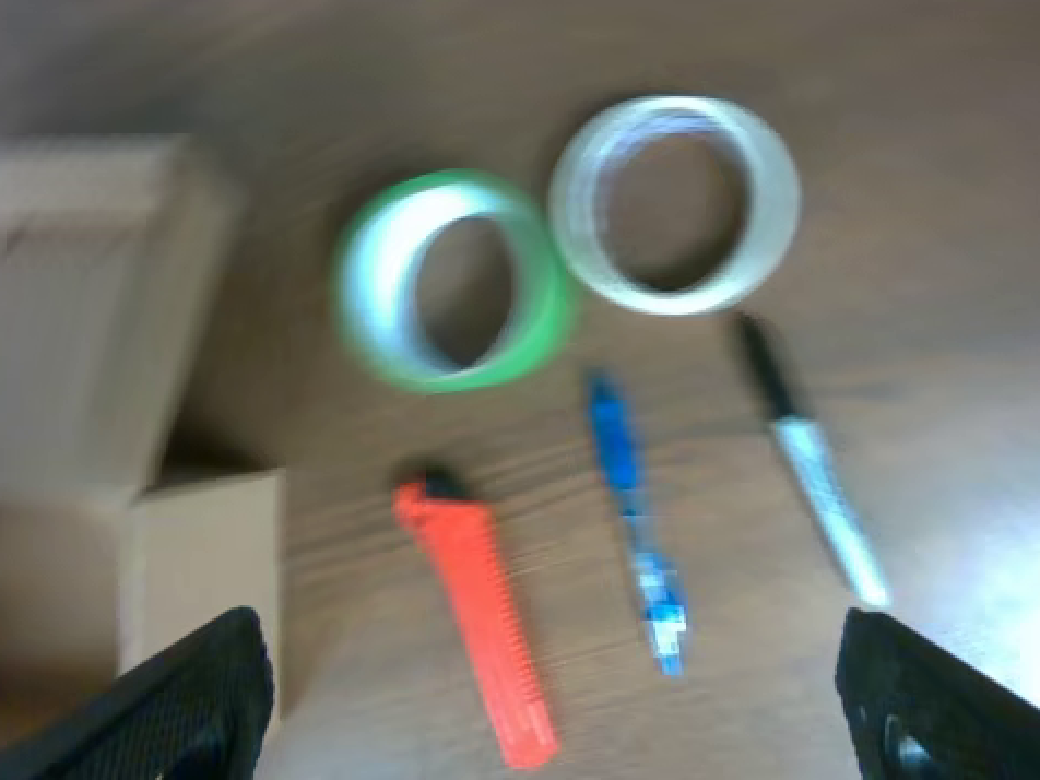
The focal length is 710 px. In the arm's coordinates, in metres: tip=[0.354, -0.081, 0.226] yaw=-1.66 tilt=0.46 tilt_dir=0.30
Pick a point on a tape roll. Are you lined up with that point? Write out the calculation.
Tape roll: at (641, 121)
Going straight down, the gripper lands at: (656, 459)
Error right in the image ≈ -0.007 m
Error up in the image ≈ 0.150 m
Image right, in the arm's axes = (cos(yaw), sin(yaw)) = (cos(-1.66), sin(-1.66)) = (-0.089, -0.996)
Image up, in the arm's axes = (-sin(yaw), cos(yaw)) = (0.996, -0.089)
Move = error right * image right + error up * image up = -0.007 * (-0.089, -0.996) + 0.150 * (0.996, -0.089) = (0.150, -0.006) m
New position = tip + move = (0.354, -0.081) + (0.150, -0.006) = (0.504, -0.087) m
Distance to move = sqrt(0.150^2 + (-0.006)^2) = 0.150 m
Lined up (within 0.02 m)? 0.150 >= 0.02, so no
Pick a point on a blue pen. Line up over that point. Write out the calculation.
Blue pen: at (656, 573)
Going straight down, the gripper lands at: (656, 459)
Error right in the image ≈ 0.001 m
Error up in the image ≈ -0.052 m
Image right, in the arm's axes = (cos(yaw), sin(yaw)) = (cos(-1.66), sin(-1.66)) = (-0.089, -0.996)
Image up, in the arm's axes = (-sin(yaw), cos(yaw)) = (0.996, -0.089)
Move = error right * image right + error up * image up = 0.001 * (-0.089, -0.996) + (-0.052) * (0.996, -0.089) = (-0.052, 0.004) m
New position = tip + move = (0.354, -0.081) + (-0.052, 0.004) = (0.302, -0.077) m
Distance to move = sqrt((-0.052)^2 + 0.004^2) = 0.052 m
Lined up before moving (within 0.02 m)? 0.052 >= 0.02, so no
